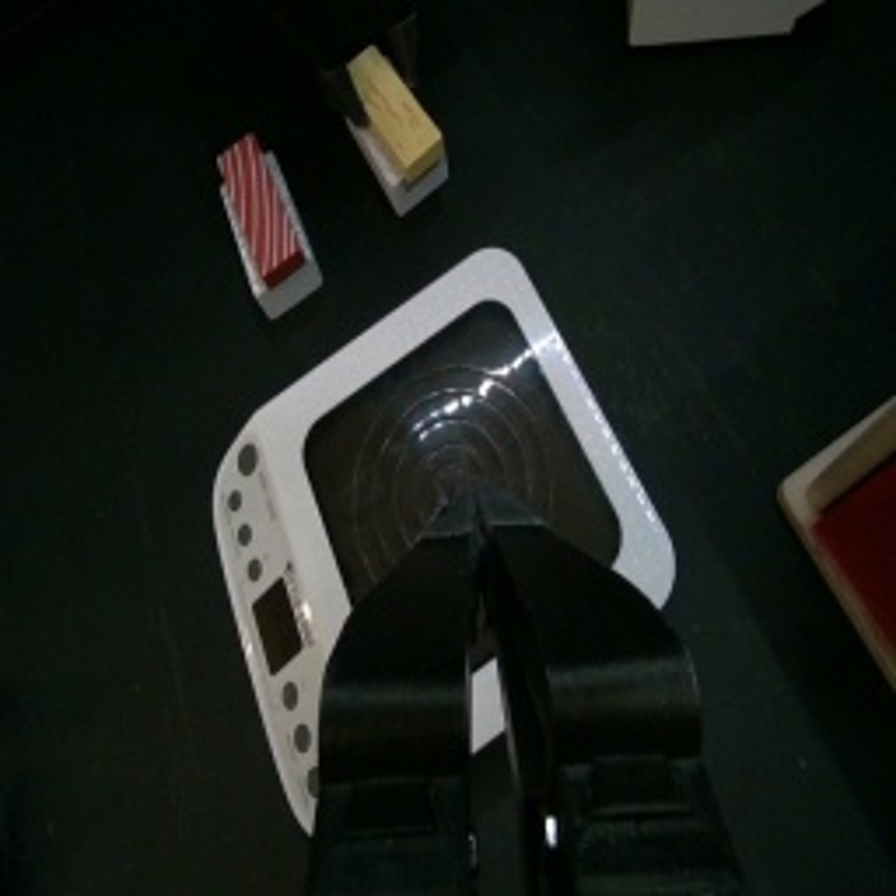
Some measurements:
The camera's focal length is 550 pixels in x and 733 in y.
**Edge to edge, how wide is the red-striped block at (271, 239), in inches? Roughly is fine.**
1

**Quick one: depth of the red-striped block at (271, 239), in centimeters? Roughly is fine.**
32

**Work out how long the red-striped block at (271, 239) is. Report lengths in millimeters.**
82

